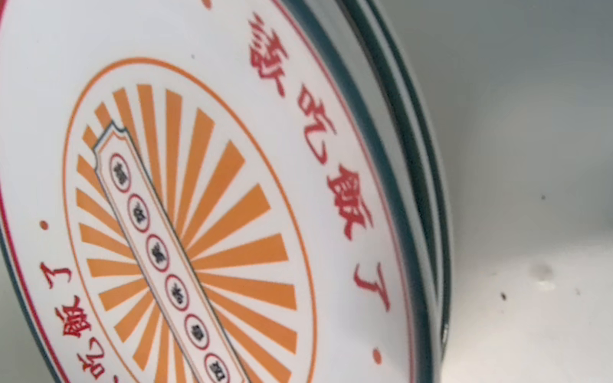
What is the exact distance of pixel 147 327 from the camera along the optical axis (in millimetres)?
170

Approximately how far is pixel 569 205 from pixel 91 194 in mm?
138

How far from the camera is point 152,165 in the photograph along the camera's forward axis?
0.147m

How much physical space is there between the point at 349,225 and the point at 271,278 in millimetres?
31

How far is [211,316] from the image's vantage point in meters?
0.148

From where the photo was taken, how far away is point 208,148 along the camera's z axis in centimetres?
13.1

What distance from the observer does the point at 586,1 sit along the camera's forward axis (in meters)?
0.097

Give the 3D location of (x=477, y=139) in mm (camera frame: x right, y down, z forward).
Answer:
(40, -11, 118)

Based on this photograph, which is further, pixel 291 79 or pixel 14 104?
pixel 14 104

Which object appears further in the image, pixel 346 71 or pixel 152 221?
pixel 152 221

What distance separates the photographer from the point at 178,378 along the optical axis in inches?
6.46

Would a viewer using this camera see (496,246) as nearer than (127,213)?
Yes

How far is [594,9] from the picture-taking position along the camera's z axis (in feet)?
0.316

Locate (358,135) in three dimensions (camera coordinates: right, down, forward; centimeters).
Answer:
(1.0, -0.9, 9.8)

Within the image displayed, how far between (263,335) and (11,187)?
0.364 feet

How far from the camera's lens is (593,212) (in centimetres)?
10.4

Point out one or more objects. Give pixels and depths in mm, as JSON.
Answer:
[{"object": "sunburst plate", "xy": [192, 234], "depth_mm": 144}]

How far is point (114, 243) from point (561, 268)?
5.17 inches
